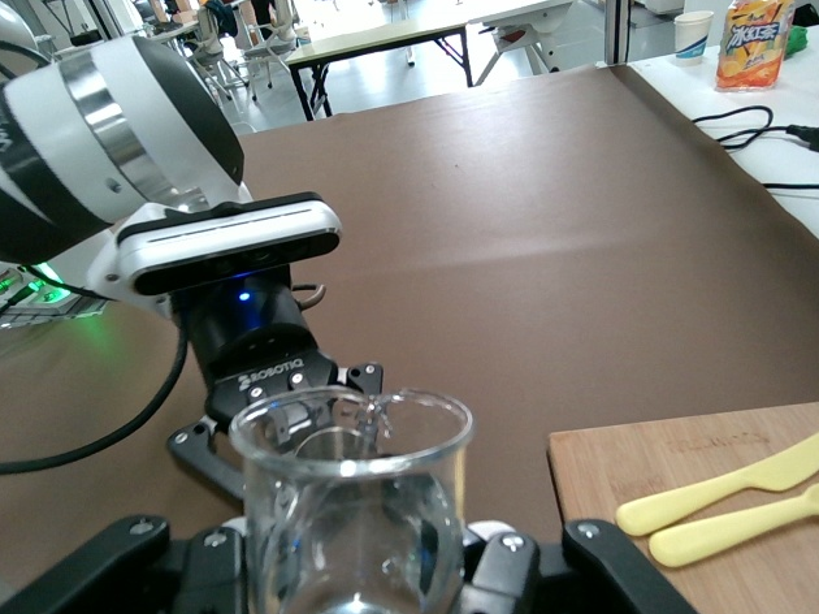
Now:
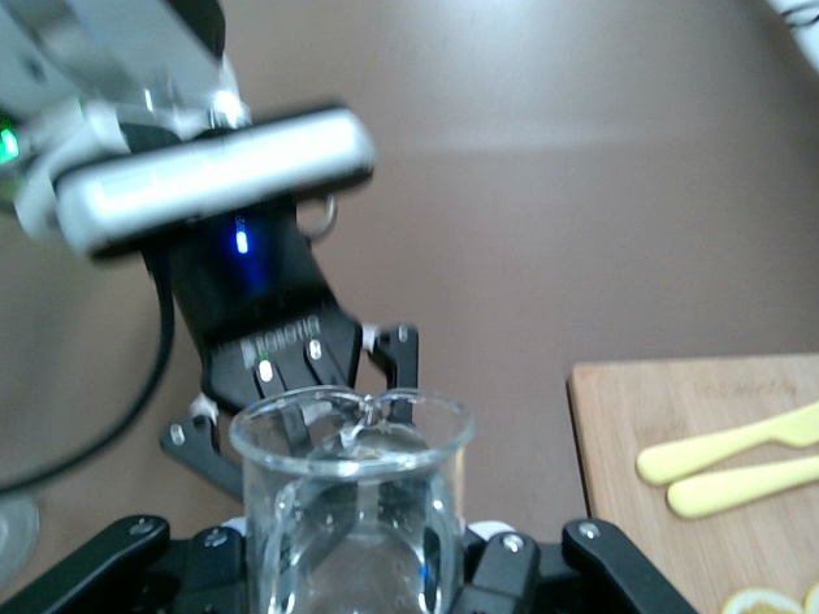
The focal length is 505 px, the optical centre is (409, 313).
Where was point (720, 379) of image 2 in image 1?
[693, 434]
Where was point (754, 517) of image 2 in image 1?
[742, 564]
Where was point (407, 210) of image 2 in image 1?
[398, 315]
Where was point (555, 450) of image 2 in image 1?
[539, 516]
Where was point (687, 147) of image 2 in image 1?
[646, 245]
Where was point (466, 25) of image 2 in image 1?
[450, 171]
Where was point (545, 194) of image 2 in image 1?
[521, 292]
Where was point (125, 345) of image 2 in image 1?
[137, 445]
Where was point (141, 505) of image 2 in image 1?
hidden
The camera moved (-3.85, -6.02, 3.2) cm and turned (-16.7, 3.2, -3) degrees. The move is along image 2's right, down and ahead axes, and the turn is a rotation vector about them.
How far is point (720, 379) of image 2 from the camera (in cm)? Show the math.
In image 1: (693, 434)
Lens distortion: small
Corrected for the turn = (693, 434) rotated by (16.7, -3.2, 3) degrees = (647, 296)
Shift in y = 296 - 379 = -83 px
Pixels from centre = 296 - 313 = -17 px
Depth = (focal length * move down - pixels from centre * move ahead) / shift = (505 * (-6.02) - (-17) * 3.2) / (-83) = (-3040.1 - (-54.4)) / (-83) = -2985.7 / (-83) = 36.0 cm
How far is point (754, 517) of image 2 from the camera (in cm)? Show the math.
In image 1: (742, 564)
Lens distortion: small
Corrected for the turn = (742, 564) rotated by (16.7, -3.2, 3) degrees = (666, 409)
Shift in y = 409 - 517 = -108 px
Pixels from centre = 409 - 313 = 96 px
Depth = (focal length * move down - pixels from centre * move ahead) / shift = (505 * (-6.02) - 96 * 3.2) / (-108) = (-3040.1 - 307.2) / (-108) = -3347.3 / (-108) = 31.0 cm
